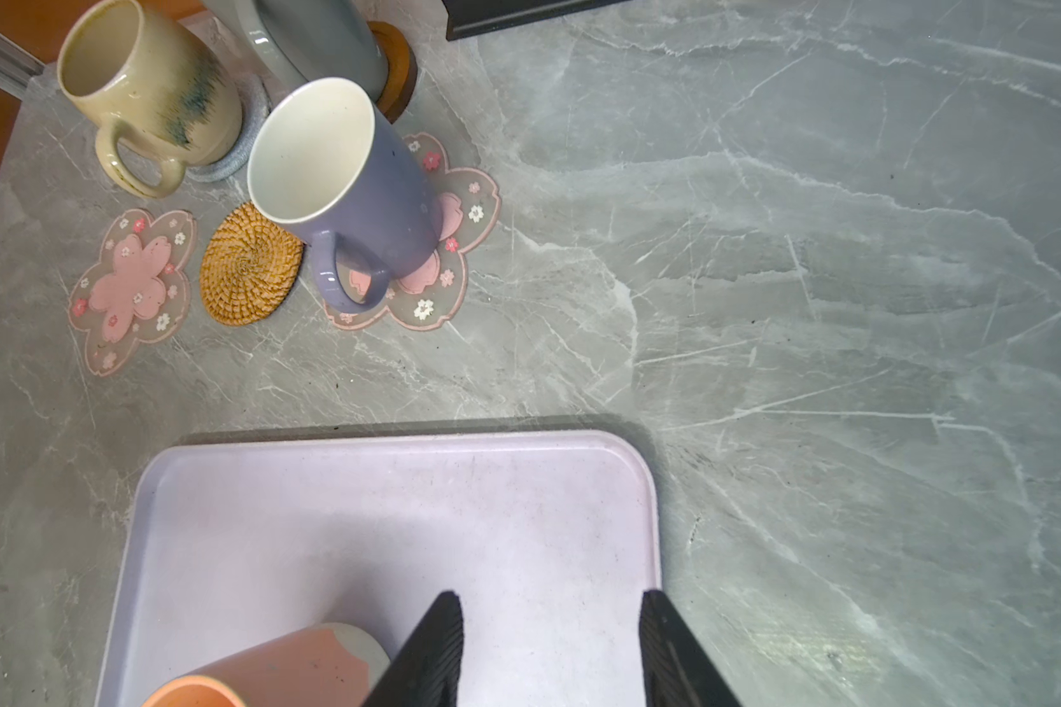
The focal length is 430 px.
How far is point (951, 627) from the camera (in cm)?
19.5
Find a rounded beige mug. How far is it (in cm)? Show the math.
Pixel: (142, 76)
Opposite edges: (96, 124), (207, 47)
Apparent span = √((207 − 96)² + (124 − 47)²) = 135 px
Actual span ≈ 9.7 cm
Depth = focal length × actual span / apparent span = 430 × 9.7 / 135 = 30.9 cm
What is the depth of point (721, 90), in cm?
28.1
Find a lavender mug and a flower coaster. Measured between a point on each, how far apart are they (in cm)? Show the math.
Lavender mug: pixel (316, 139), depth ≈ 27.4 cm
Flower coaster: pixel (129, 301), depth ≈ 38.9 cm
Difference across the image ≈ 24.6 cm
Depth difference = 38.9 − 27.4 = 11.5 cm
Total distance = √(difference across the image² + depth difference²) = √(24.6² + 11.5²) = 27.2 cm
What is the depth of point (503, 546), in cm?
25.3
